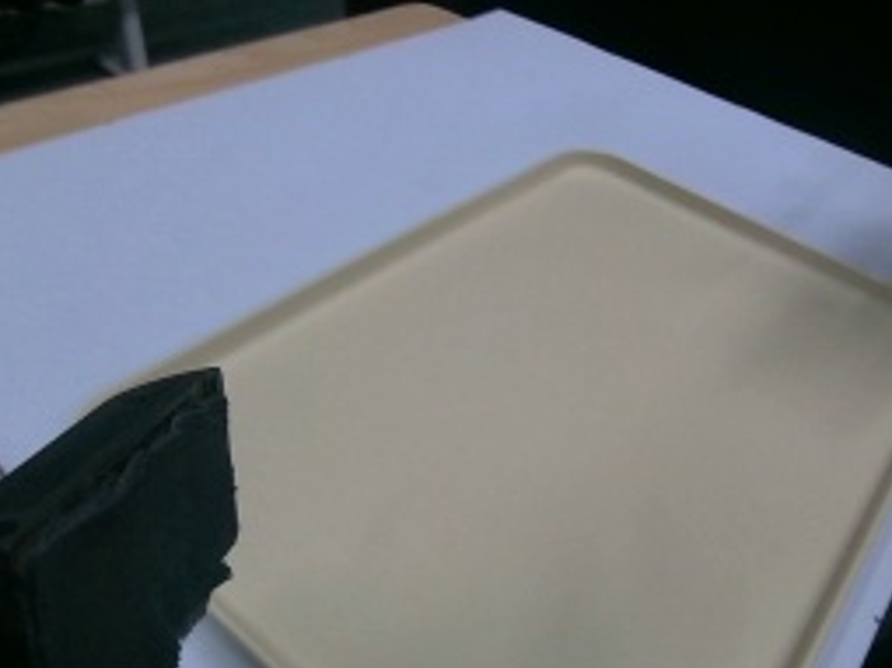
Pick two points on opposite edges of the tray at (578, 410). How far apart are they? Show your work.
Actual span ~ 26.9 cm
Edge pixels: (222, 333), (823, 626)
Span in pixels = sqrt((823 - 222)**2 + (626 - 333)**2) = 669 px
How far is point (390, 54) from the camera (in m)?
0.61
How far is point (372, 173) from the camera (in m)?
0.47
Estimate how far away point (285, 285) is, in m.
0.38
